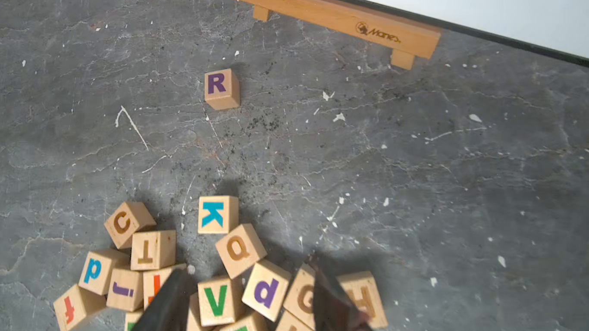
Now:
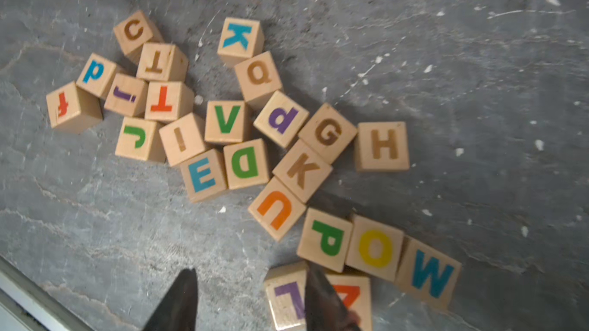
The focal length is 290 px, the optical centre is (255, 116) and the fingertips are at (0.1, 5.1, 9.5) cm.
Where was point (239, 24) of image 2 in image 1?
[212, 202]
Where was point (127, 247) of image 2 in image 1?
out of view
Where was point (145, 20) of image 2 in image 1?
[131, 209]
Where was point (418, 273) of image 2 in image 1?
out of view
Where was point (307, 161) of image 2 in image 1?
out of view
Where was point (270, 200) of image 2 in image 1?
out of view
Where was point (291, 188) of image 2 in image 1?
out of view
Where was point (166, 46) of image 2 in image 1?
[152, 234]
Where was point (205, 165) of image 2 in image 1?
out of view
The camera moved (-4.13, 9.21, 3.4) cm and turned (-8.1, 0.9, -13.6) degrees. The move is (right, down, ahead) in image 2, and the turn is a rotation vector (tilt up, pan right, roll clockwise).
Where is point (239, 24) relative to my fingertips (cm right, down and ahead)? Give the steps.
Match in image 1: (212, 202)
Lens distortion: small, but non-square pixels can throw off triangulation
Estimated depth ≈ 23.2 cm
Right of the camera ≈ -1.2 cm
Down from the camera ≈ -6.9 cm
From the fingertips = (right, down, depth) - fingertips = (-1.2, -6.9, 23.2) - (0.1, 5.1, 9.5) = (-1.3, -12.0, 13.7) cm
Between the fingers? no
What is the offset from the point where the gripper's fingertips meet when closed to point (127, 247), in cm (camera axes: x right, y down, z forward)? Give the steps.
Match in image 1: out of view, so can't triangulate
Estimated depth ≈ 24.2 cm
Right of the camera ≈ -10.6 cm
Down from the camera ≈ 10.1 cm
From the fingertips = (right, down, depth) - fingertips = (-10.6, 10.1, 24.2) - (0.1, 5.1, 9.5) = (-10.7, 5.0, 14.7) cm
Between the fingers? no
